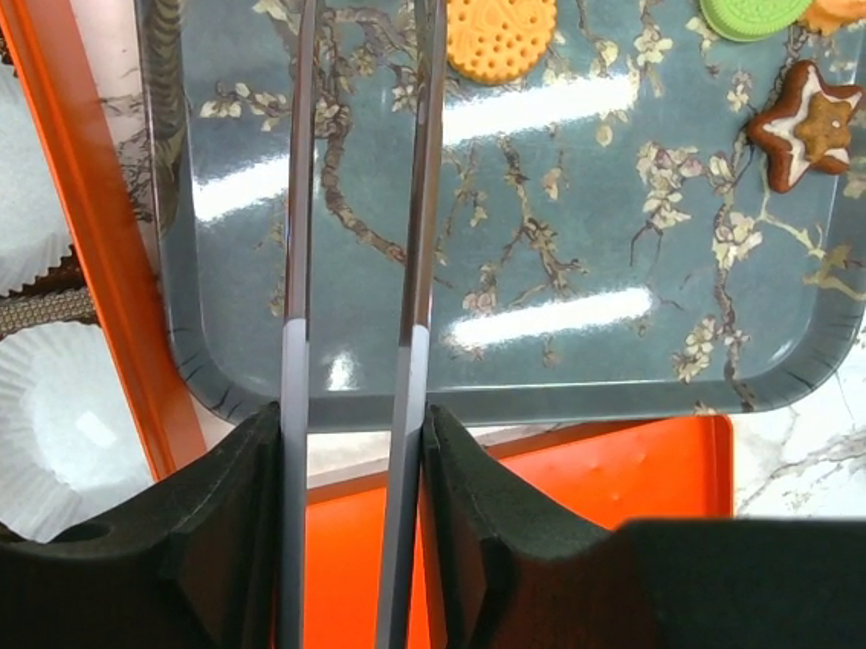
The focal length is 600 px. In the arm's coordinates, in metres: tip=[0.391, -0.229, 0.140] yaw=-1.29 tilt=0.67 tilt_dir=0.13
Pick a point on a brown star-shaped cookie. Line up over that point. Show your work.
Brown star-shaped cookie: pixel (802, 135)
Going straight down, the gripper lands at: (334, 330)
Offset right in the image ≈ 0.193 m
Offset up in the image ≈ 0.082 m
Image right, in the arm's axes = (cos(yaw), sin(yaw)) = (cos(-1.29), sin(-1.29)) = (0.277, -0.961)
Image up, in the arm's axes = (-sin(yaw), cos(yaw)) = (0.961, 0.277)
Move = offset right * image right + offset up * image up = 0.193 * (0.277, -0.961) + 0.082 * (0.961, 0.277) = (0.132, -0.163) m
New position = tip + move = (0.391, -0.229) + (0.132, -0.163) = (0.523, -0.392) m
Length of the move = sqrt(0.132^2 + (-0.163)^2) = 0.210 m
Lined up to begin with (within 0.02 m)? 0.210 >= 0.02, so no
